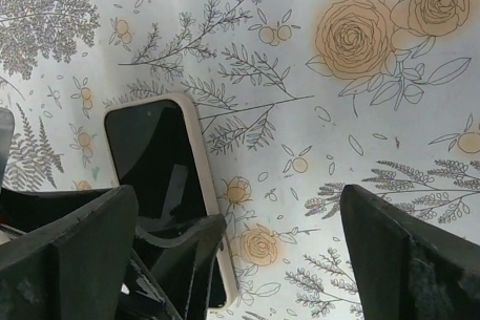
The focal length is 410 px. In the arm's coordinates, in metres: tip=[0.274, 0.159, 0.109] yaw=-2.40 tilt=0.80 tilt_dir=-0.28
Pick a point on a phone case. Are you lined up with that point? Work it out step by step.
Phone case: pixel (190, 118)
Where the gripper would land if lowered vertically: (319, 146)
Offset right in the picture: about -0.081 m
Offset up in the picture: about 0.012 m
Picture right, in the arm's axes = (cos(yaw), sin(yaw)) = (cos(-2.40), sin(-2.40)) = (-0.737, -0.675)
Picture up, in the arm's axes = (-sin(yaw), cos(yaw)) = (0.675, -0.737)
Move = offset right * picture right + offset up * picture up = -0.081 * (-0.737, -0.675) + 0.012 * (0.675, -0.737) = (0.068, 0.046) m
New position = tip + move = (0.274, 0.159) + (0.068, 0.046) = (0.342, 0.205) m
Distance to move = sqrt(0.068^2 + 0.046^2) = 0.082 m
Lined up (within 0.02 m)? 0.082 >= 0.02, so no
